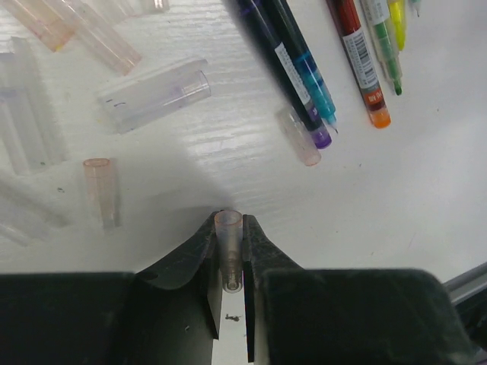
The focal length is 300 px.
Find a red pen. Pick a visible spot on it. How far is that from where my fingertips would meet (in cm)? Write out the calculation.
Where the fingertips would meet: at (233, 219), depth ≈ 14.9 cm
Red pen: at (344, 11), depth ≈ 13.2 cm
Forward = object depth - fingertip depth = 13.2 - 14.9 = -1.7 cm
Right of the fingertips ≈ 5.0 cm
Down from the fingertips ≈ -9.5 cm
Total distance = √(forward² + right² + down²) = √((-1.7)² + 5.0² + (-9.5)²) = 10.9 cm
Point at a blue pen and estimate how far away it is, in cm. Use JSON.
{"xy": [310, 71], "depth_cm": 13.6}
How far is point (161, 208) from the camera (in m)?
0.138
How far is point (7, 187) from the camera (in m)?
0.109
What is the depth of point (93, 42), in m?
0.103
